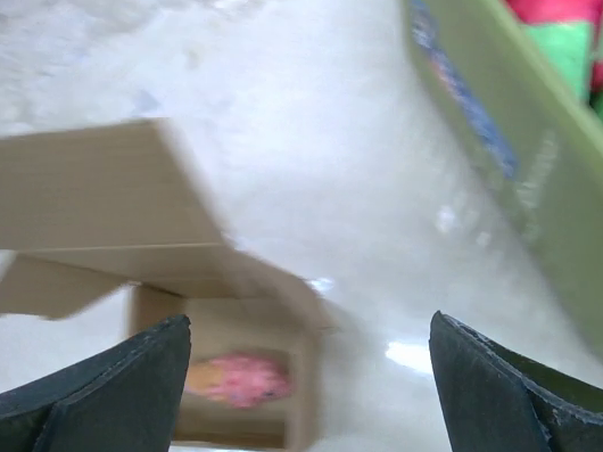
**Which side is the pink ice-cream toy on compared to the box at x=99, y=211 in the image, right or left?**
right

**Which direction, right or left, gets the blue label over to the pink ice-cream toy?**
left

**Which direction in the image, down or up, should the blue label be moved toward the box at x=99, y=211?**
down

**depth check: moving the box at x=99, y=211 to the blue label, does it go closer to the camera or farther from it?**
farther

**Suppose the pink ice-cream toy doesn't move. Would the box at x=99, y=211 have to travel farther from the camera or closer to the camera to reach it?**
farther

